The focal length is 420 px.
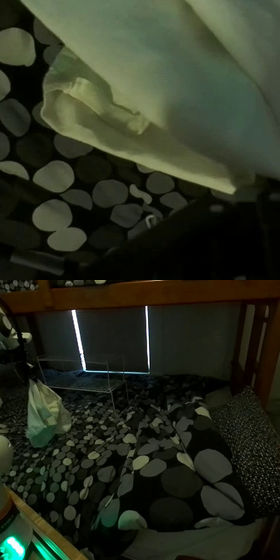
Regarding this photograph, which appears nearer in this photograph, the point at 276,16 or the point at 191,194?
the point at 276,16

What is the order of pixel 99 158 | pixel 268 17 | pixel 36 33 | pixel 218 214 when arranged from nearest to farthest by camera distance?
pixel 218 214 < pixel 268 17 < pixel 36 33 < pixel 99 158

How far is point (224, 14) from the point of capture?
151 mm

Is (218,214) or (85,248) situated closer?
(218,214)

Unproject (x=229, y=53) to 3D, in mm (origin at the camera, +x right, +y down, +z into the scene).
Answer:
(34, -33, 157)

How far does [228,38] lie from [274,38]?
0.059 feet

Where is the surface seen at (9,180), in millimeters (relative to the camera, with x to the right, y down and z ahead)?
(-182, 58, 632)

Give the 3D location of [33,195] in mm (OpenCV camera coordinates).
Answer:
(-153, 82, 648)

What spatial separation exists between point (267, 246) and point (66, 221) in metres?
0.614

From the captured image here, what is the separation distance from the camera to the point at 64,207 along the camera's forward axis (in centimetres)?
66.7

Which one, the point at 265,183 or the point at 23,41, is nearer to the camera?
the point at 265,183

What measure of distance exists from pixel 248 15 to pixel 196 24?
0.78 inches

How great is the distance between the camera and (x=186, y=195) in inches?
25.75

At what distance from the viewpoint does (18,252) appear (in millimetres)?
711

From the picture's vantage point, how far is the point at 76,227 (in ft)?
2.272

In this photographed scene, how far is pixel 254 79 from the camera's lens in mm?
154

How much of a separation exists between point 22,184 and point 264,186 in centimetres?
54.6

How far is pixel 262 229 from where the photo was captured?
0.334 ft

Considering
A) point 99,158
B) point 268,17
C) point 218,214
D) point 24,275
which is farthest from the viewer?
point 24,275

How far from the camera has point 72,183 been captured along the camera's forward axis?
64.5 cm

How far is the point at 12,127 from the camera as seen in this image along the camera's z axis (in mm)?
586

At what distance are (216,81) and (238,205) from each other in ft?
0.163
